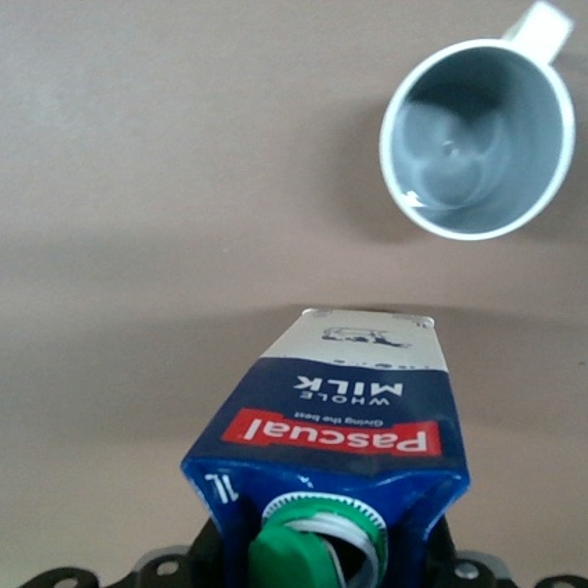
**Sideways and up-down adjustment to point the claw at the cup near 479,136 (inches)?**
Slide 3.1 in right and 6.6 in up.

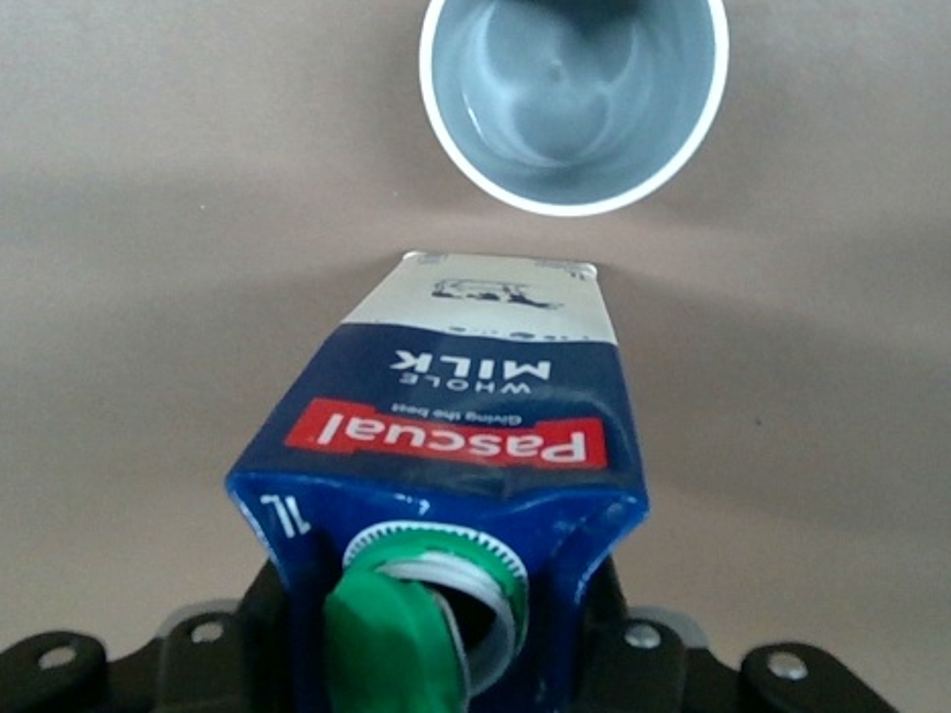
**Sideways and up-down adjustment to point the claw at the cup near 573,53 (inches)?**
Slide 1.6 in right and 5.6 in up.

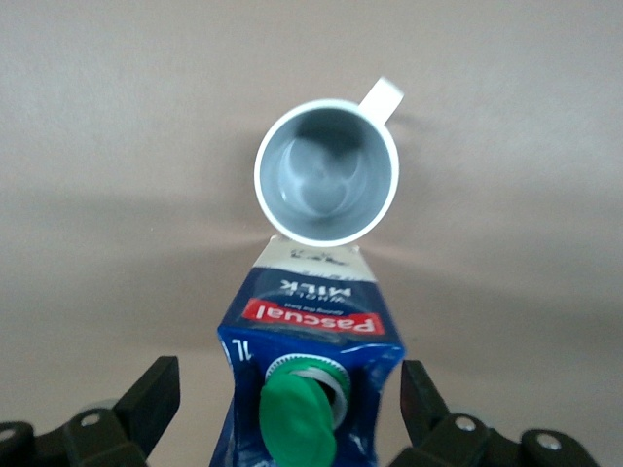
**Sideways and up-down adjustment to point the claw at the milk near 309,335 (inches)?**
Slide 0.3 in right and 1.1 in up.

